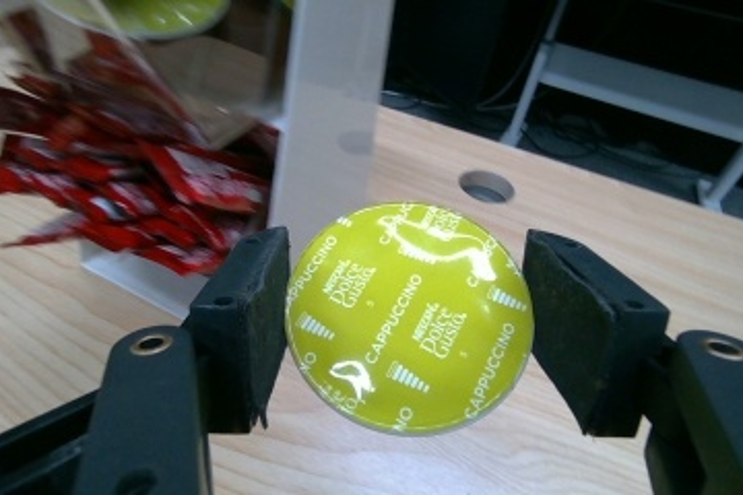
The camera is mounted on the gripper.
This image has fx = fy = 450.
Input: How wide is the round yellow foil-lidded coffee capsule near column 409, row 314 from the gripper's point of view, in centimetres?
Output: 5.1
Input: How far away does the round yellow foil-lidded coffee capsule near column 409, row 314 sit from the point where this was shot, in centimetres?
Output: 9.2
